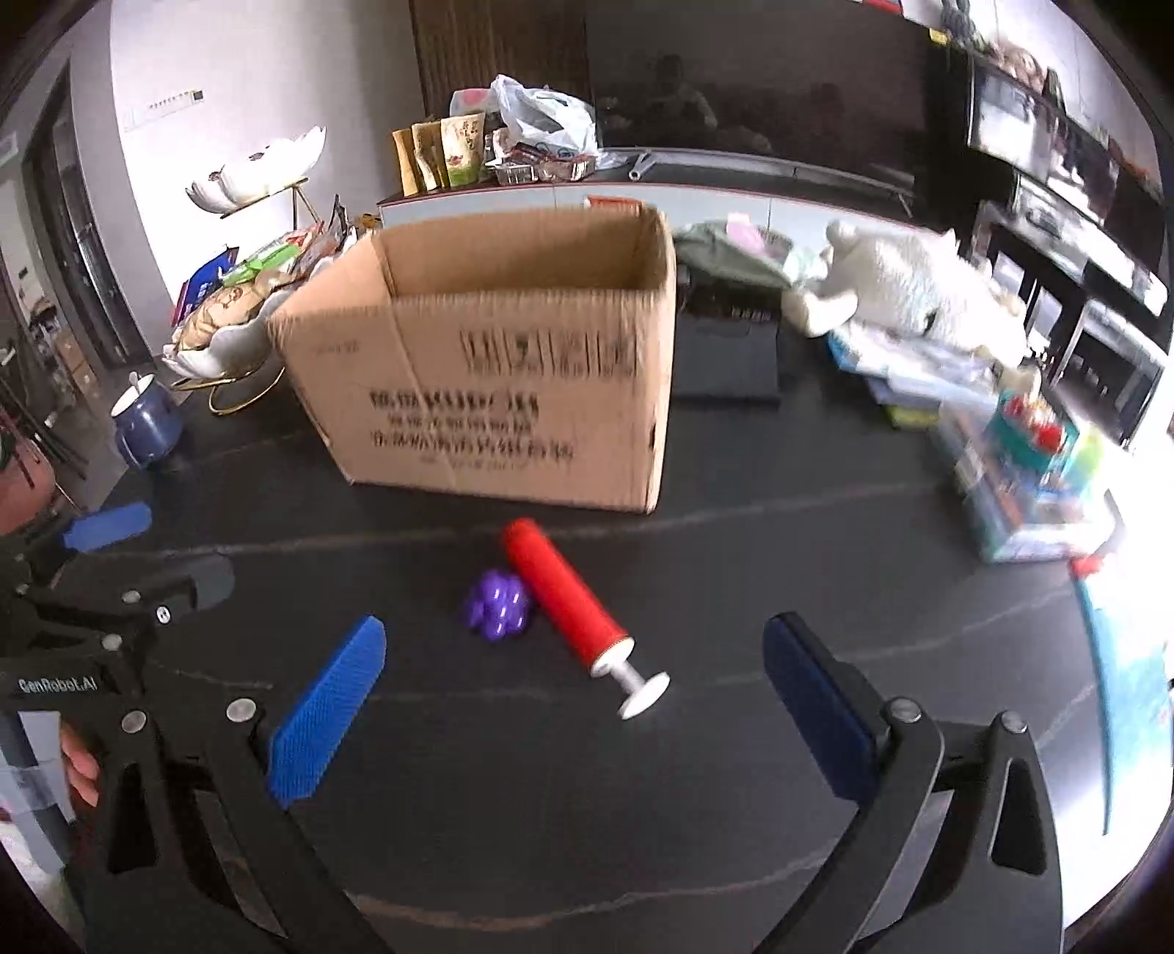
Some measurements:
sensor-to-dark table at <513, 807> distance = 17.4 centimetres
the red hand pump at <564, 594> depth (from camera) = 23.0 centimetres
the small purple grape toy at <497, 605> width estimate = 3.6 centimetres
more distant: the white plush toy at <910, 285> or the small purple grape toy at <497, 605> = the white plush toy
